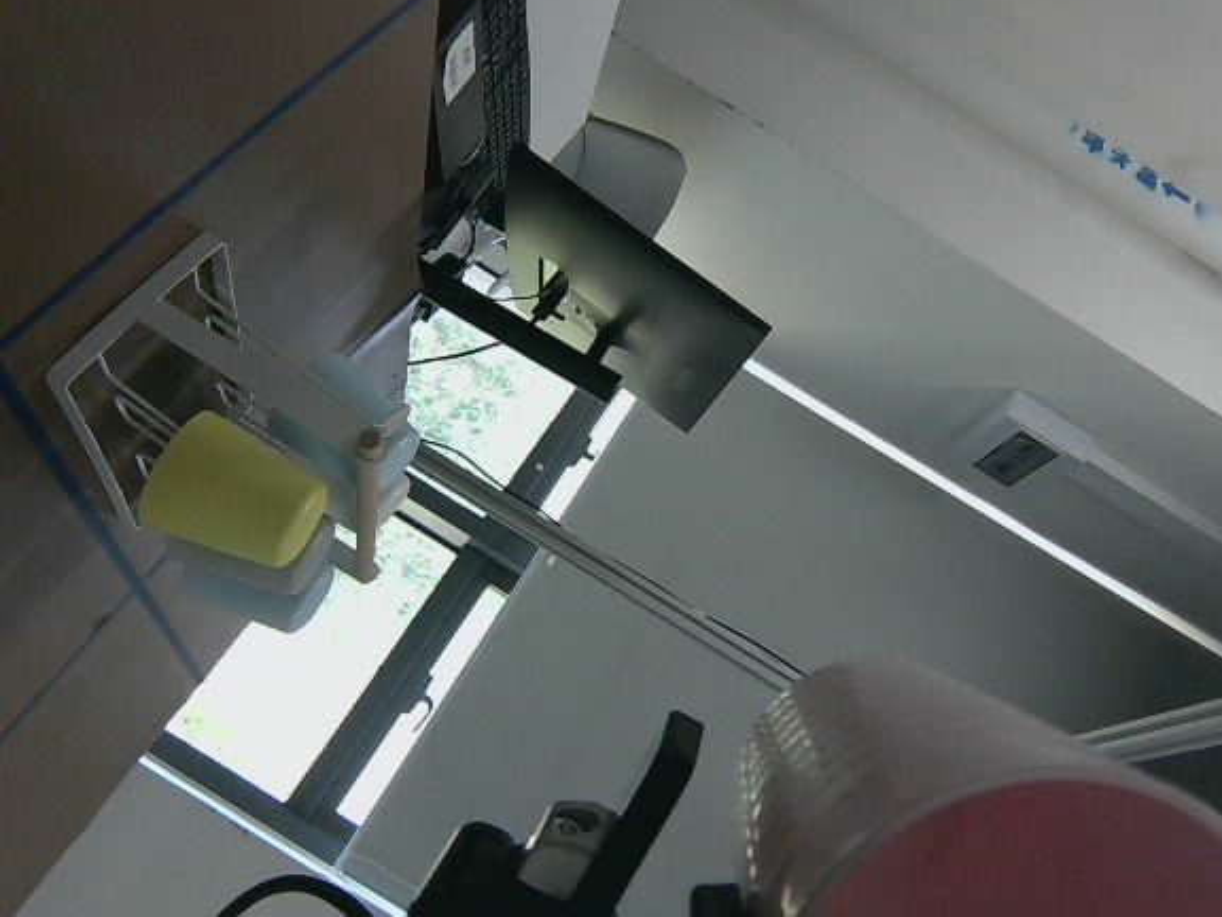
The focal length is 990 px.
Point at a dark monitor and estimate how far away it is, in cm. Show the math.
Location: (620, 300)
Endpoints: (506, 217), (729, 379)
Apparent size = √((729 − 506)² + (379 − 217)²) = 276 px
True size ≈ 31.2 cm
Distance from the camera = focal length × true size / apparent size = 990 × 31.2 / 276 = 111.9 cm
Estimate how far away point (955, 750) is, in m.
0.162
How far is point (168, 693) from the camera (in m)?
1.085
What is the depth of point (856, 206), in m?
2.359
